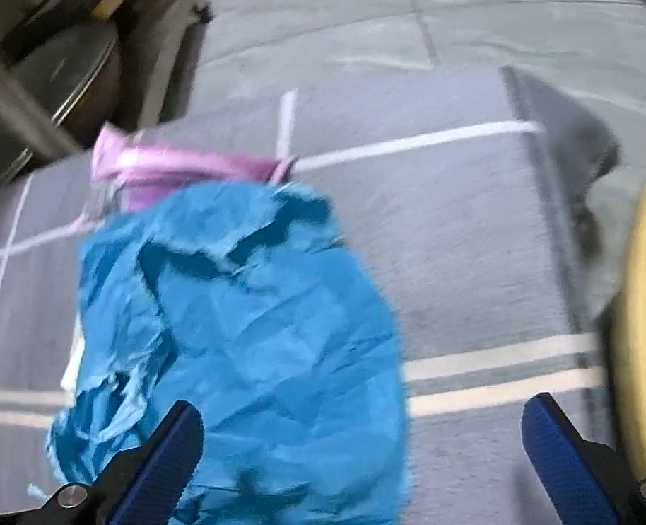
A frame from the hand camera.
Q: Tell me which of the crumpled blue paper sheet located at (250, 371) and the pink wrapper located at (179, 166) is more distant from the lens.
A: Farther: the pink wrapper
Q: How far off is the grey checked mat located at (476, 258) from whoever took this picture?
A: Somewhere near 18.5cm.
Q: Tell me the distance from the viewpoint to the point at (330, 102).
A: It's about 25.0cm away.
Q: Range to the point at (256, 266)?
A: Looks like 18.2cm.
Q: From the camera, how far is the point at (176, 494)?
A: The point at (176, 494) sits about 9.1cm away.
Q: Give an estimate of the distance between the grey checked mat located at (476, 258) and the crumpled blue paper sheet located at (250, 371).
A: Best guess: 10.8cm.
